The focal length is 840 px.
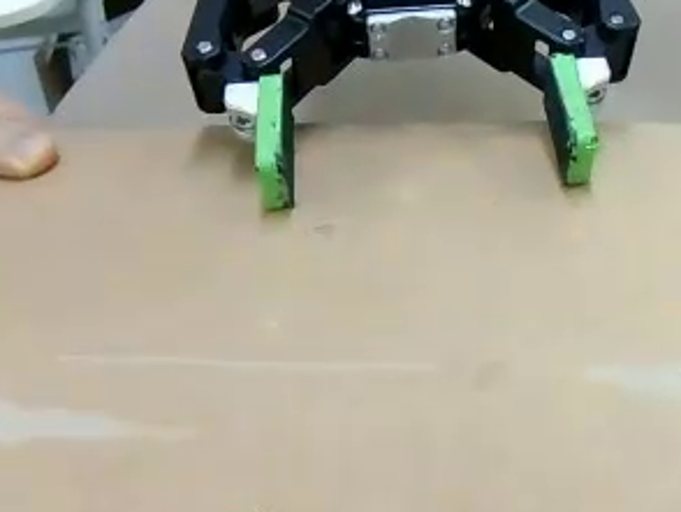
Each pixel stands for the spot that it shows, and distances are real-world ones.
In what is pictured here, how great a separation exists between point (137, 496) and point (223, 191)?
0.119 metres

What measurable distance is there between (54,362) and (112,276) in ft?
0.115

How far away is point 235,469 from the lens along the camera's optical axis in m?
0.178

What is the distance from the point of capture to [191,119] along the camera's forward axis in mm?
518

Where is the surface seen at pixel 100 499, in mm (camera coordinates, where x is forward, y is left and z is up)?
(174, 53, -52)

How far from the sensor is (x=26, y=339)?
0.716 feet

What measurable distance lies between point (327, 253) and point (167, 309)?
47 millimetres

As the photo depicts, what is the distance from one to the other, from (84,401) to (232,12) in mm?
146

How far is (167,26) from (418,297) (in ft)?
1.622

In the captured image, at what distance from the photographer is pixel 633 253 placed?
22.3 centimetres

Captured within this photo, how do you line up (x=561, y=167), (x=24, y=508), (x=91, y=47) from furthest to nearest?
(x=91, y=47)
(x=561, y=167)
(x=24, y=508)

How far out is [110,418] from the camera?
0.632 ft

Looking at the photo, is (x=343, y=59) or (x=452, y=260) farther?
(x=343, y=59)

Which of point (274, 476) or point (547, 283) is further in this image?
point (547, 283)

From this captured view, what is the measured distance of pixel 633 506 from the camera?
0.150 metres

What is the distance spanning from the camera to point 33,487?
0.177 meters

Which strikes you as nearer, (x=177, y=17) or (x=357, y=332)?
(x=357, y=332)

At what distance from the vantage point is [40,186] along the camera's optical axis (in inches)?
11.17

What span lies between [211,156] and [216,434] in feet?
0.413

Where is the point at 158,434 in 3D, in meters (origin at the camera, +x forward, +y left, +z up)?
(0.188, 0.042, -0.040)

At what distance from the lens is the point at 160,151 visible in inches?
11.55

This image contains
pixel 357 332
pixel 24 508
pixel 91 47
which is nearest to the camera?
pixel 24 508

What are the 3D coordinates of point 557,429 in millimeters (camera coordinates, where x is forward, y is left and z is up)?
(170, -45, -37)
